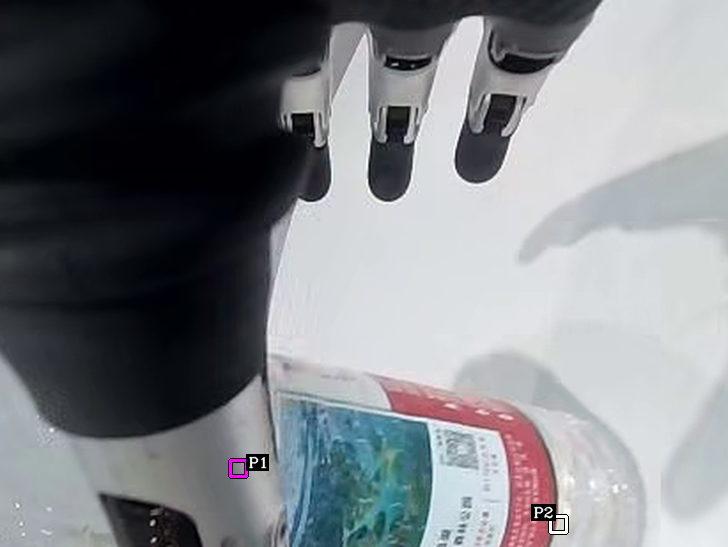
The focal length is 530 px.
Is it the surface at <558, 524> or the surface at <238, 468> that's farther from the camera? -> the surface at <558, 524>
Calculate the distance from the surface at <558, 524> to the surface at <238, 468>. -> ~10.5 centimeters
